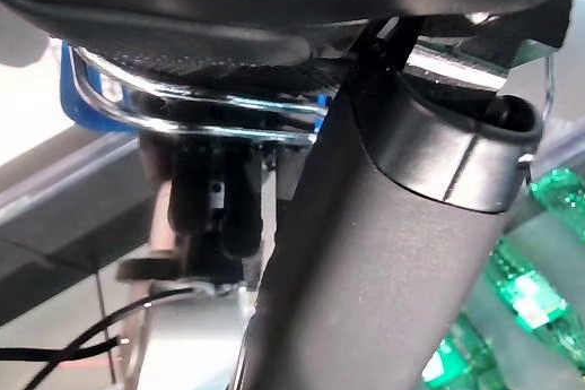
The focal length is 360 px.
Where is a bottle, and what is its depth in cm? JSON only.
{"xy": [543, 312], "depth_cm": 44.9}
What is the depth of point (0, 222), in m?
0.685
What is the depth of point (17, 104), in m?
0.652
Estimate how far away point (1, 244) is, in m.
0.722
